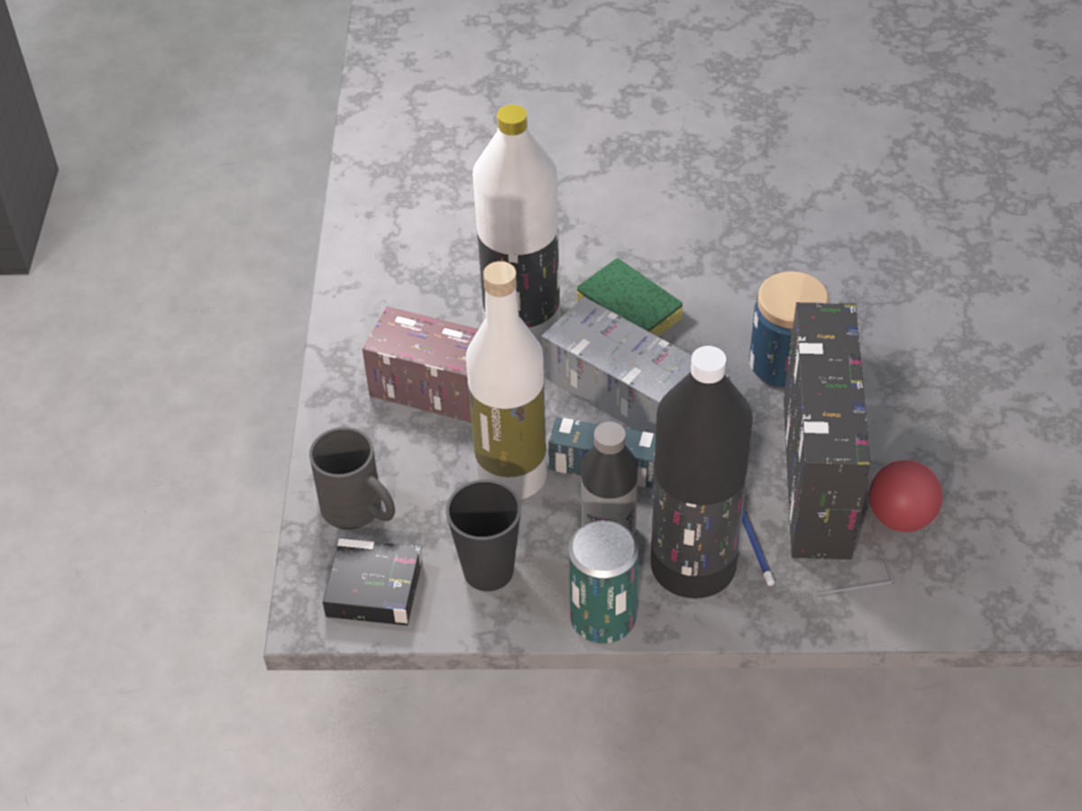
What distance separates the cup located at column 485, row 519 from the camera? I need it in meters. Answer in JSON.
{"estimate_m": 1.72}
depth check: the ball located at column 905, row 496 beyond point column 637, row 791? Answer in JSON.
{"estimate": false}
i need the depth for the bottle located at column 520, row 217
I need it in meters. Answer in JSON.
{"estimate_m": 1.78}
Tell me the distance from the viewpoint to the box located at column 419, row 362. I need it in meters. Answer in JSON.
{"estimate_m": 1.82}
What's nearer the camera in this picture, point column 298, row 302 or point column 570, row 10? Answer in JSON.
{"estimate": "point column 570, row 10"}
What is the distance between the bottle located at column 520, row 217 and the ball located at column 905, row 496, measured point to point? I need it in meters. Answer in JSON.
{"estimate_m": 0.49}
